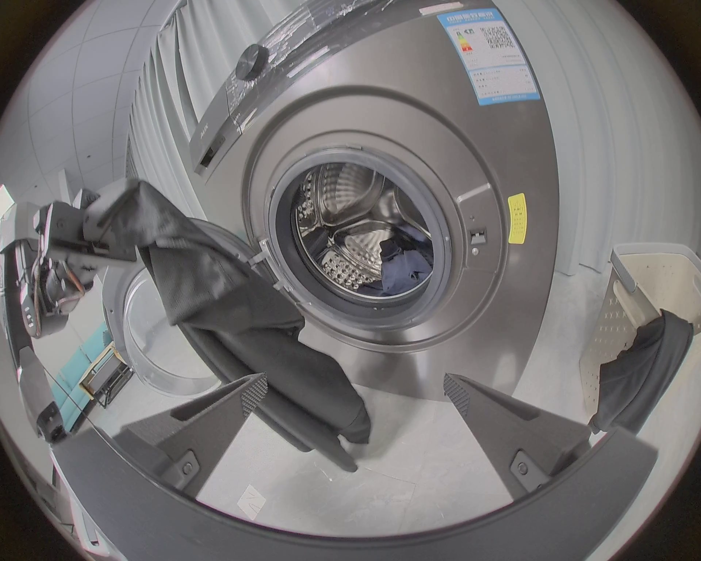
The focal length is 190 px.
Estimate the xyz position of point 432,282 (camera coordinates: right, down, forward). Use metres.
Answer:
(0.114, 0.003, 0.257)

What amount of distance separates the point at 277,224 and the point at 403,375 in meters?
0.430

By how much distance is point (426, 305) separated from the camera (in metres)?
0.281

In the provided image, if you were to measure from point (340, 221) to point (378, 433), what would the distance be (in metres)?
0.644

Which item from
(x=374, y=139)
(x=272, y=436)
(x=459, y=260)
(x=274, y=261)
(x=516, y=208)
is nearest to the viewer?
(x=516, y=208)

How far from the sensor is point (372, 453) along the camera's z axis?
384 millimetres

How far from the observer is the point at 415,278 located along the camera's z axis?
450 mm

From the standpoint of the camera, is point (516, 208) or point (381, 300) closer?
point (516, 208)

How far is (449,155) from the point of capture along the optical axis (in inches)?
6.34

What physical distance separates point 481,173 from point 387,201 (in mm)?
357

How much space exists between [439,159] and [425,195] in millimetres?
44

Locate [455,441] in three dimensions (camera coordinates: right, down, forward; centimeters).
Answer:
(25.1, 39.3, 33.4)

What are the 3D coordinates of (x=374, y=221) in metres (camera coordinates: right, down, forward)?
(0.067, -0.176, 0.558)

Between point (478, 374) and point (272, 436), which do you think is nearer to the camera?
point (478, 374)

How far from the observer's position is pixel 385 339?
373 mm

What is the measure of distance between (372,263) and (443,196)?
1.530 feet

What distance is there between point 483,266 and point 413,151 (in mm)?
161

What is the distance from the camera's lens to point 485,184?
16.0 centimetres

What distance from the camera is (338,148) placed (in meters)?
0.204

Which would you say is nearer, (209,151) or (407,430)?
(209,151)

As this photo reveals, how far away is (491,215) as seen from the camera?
0.173 m

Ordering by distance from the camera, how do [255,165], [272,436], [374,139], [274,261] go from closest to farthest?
[374,139], [255,165], [274,261], [272,436]

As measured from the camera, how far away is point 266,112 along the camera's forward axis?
0.199m
